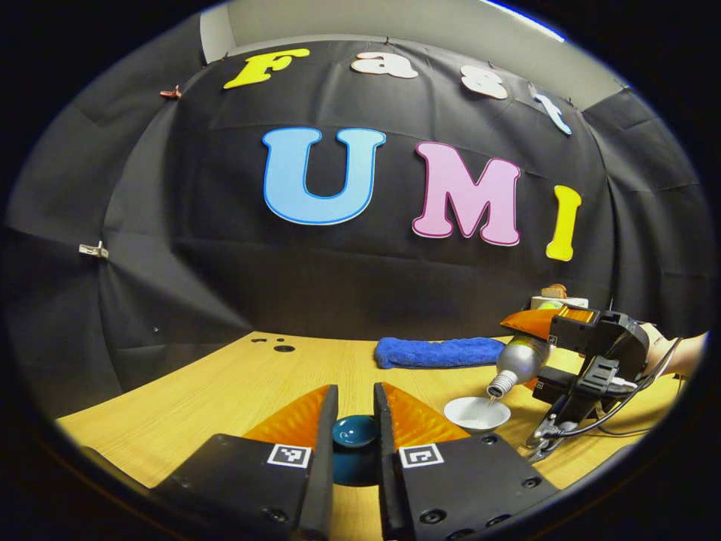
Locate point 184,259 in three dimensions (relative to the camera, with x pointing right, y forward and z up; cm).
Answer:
(-49.2, 53.4, 3.6)

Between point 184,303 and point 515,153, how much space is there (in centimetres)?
117.0

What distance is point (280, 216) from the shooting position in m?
0.558

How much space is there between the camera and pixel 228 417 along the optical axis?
0.205m

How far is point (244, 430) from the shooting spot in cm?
18.8

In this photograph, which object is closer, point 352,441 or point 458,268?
point 352,441

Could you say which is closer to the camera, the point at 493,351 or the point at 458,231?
the point at 493,351

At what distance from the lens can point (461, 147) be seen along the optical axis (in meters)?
0.582

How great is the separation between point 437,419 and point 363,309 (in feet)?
1.789

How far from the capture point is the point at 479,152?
586 millimetres

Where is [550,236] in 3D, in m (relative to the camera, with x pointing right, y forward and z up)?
(0.656, 0.619, 0.135)

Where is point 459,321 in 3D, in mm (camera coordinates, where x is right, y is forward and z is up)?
(291, 644, -169)

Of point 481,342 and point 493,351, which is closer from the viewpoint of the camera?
point 493,351

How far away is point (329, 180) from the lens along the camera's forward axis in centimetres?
56.3

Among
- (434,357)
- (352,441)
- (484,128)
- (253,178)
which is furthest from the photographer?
(484,128)

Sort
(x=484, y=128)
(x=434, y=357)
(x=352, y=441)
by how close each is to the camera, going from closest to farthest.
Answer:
(x=352, y=441) < (x=434, y=357) < (x=484, y=128)

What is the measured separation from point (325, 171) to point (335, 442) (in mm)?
613

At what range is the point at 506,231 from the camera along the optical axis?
2.001ft

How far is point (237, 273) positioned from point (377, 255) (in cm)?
37.5

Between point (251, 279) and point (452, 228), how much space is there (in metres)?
0.562

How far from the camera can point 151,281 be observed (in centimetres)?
46.2

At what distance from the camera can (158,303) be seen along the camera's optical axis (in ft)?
1.569

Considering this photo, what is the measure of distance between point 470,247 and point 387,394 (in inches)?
23.69
